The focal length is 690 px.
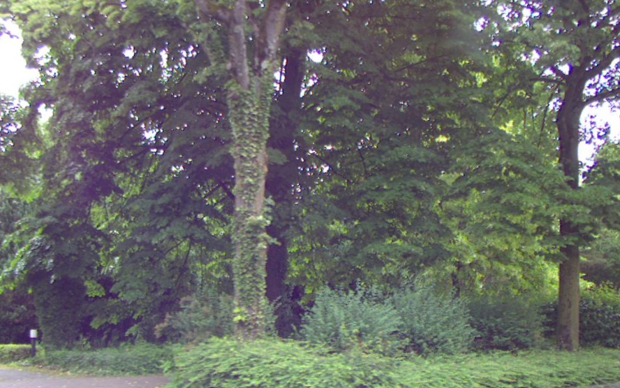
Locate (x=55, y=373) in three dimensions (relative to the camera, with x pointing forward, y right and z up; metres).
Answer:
(11.25, -4.41, -2.98)

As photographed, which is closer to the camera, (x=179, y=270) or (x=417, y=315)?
(x=417, y=315)

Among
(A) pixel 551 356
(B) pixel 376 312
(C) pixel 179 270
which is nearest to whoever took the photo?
(B) pixel 376 312

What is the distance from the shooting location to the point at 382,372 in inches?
377

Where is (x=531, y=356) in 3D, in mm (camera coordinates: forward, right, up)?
(12476, 3708, -2701)

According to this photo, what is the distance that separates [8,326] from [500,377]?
17152 millimetres

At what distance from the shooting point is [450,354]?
11335mm

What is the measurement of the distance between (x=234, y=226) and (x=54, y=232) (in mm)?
7376

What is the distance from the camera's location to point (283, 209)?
1364 centimetres

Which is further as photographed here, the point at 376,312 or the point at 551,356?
the point at 551,356

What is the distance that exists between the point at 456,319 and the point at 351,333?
307 centimetres

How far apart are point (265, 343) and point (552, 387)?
5.06 meters

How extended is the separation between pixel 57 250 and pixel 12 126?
9.75ft

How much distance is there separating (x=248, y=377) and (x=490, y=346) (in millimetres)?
5045

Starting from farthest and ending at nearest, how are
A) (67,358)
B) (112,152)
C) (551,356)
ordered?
(112,152), (67,358), (551,356)

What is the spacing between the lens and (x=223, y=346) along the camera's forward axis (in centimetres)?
978

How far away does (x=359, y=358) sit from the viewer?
9530mm

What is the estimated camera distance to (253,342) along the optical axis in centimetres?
981

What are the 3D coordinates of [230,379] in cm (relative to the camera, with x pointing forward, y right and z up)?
(948, -109, -249)

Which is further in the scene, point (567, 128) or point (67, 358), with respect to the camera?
point (567, 128)

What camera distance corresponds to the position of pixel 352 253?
13515 millimetres

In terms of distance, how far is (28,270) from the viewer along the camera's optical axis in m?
16.5

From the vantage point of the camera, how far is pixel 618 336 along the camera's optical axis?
1661cm
